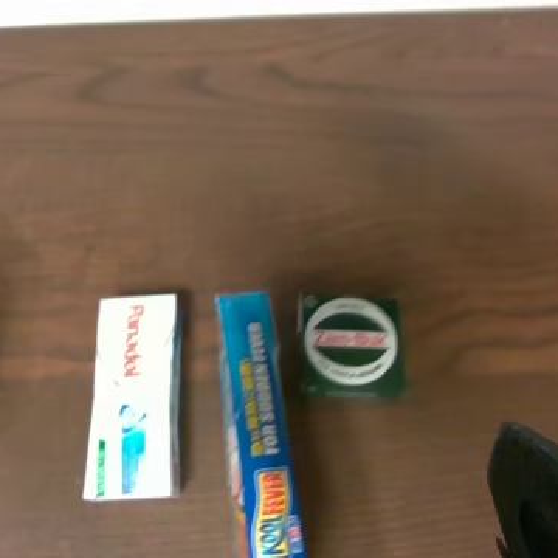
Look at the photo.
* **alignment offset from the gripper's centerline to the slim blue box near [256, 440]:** 0.6 cm right / 7.9 cm down.
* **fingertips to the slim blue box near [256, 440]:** 12.2 cm.
